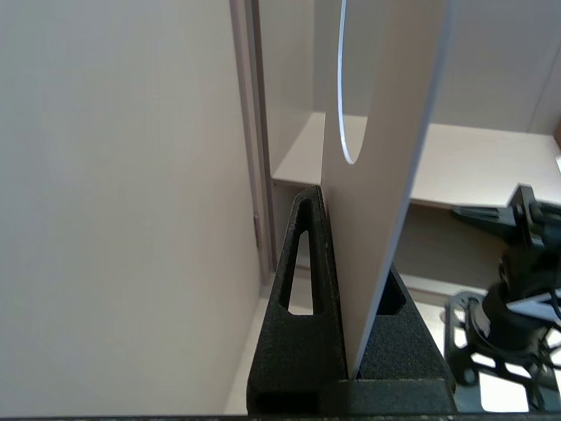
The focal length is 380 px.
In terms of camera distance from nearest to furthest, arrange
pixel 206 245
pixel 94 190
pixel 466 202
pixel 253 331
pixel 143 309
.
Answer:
1. pixel 94 190
2. pixel 143 309
3. pixel 206 245
4. pixel 466 202
5. pixel 253 331

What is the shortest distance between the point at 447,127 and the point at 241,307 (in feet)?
2.978

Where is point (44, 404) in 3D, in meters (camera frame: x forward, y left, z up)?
(0.414, 0.257, -0.212)

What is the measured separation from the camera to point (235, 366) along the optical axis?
1075mm

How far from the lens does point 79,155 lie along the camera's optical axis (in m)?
0.440

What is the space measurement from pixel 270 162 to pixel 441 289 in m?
0.666

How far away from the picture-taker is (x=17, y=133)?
363mm

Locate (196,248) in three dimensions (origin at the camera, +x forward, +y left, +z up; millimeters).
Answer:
(742, 162, -74)

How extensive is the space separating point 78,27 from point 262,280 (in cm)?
94.1

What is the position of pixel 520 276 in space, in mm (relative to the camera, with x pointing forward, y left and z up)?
(446, -293, -80)

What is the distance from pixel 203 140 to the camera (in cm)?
72.8

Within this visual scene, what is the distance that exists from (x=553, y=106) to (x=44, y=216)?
4.489 ft

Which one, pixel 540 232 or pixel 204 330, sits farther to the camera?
pixel 204 330

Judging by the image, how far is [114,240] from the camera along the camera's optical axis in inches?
19.92

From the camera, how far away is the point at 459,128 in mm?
1277

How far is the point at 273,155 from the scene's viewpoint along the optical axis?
1084 millimetres

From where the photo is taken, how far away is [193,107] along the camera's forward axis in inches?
26.81

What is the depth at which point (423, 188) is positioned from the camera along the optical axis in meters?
1.042

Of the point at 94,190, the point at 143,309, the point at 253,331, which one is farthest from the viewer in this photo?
the point at 253,331

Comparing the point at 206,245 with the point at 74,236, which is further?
the point at 206,245

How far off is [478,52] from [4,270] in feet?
4.179

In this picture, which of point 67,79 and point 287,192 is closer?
point 67,79

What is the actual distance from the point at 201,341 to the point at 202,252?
0.203m
